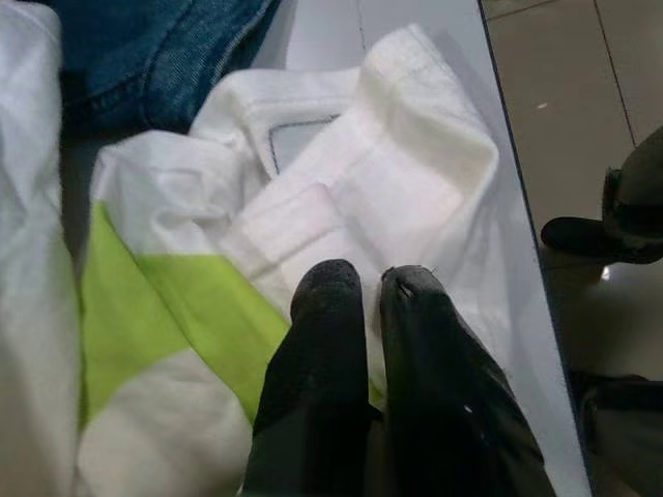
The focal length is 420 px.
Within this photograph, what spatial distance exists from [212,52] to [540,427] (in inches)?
6.51

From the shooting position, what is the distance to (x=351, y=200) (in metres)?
0.13

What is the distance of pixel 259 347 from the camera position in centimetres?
10.7

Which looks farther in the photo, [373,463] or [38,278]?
[38,278]

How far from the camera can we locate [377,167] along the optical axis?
0.13 metres

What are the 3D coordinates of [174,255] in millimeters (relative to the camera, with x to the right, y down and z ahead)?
(-45, 1, 120)

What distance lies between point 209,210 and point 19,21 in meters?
0.10

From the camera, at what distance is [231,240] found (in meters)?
0.12

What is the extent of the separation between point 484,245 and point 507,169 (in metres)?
0.02

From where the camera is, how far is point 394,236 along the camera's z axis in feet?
0.40

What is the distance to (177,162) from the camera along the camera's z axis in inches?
5.68

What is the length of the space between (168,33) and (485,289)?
0.15 m

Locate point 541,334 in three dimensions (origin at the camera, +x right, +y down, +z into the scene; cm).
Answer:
(5.6, 2.2, 11.3)

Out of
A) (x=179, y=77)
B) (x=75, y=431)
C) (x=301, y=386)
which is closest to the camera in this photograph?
(x=301, y=386)

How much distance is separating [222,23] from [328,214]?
100 mm

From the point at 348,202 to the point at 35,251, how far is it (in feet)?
0.29

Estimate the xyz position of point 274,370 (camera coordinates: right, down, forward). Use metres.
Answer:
(-0.010, 0.019, 0.067)

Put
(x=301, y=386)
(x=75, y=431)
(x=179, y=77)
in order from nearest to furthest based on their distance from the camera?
1. (x=301, y=386)
2. (x=75, y=431)
3. (x=179, y=77)

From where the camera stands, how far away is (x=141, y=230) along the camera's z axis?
12.8cm

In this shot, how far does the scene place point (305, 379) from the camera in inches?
2.45

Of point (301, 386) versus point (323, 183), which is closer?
point (301, 386)

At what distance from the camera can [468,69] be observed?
13.8cm
